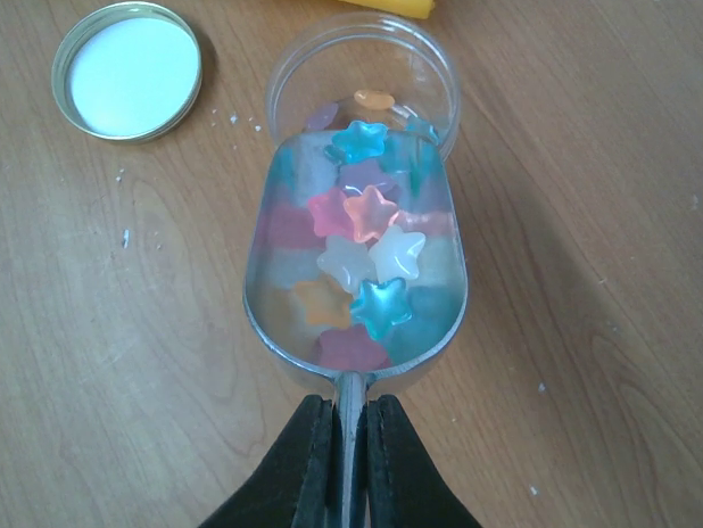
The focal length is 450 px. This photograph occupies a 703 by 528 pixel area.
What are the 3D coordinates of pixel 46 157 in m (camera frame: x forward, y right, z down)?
(0.252, -0.176, -0.061)

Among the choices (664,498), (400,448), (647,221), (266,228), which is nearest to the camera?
(400,448)

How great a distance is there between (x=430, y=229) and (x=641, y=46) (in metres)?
0.23

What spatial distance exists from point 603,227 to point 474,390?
110mm

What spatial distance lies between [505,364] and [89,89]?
10.94 inches

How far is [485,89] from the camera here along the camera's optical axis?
250 millimetres

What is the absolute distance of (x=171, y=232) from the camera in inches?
9.52

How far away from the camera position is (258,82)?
25.5 cm

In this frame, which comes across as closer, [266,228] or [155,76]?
[266,228]

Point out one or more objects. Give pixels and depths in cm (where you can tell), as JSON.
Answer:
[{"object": "scoop", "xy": [281, 275], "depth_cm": 11.0}, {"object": "lid", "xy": [129, 69], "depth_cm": 25.7}, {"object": "jar", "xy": [325, 64]}]

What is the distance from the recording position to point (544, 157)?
0.24 meters

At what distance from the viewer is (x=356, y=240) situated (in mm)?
114

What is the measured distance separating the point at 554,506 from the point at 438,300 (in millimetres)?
168

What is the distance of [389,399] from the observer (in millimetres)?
87

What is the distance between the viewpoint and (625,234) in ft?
0.76

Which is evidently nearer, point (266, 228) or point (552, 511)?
point (266, 228)

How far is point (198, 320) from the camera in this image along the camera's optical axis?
0.23m

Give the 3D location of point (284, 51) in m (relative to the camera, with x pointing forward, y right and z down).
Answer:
(0.254, -0.038, -0.122)
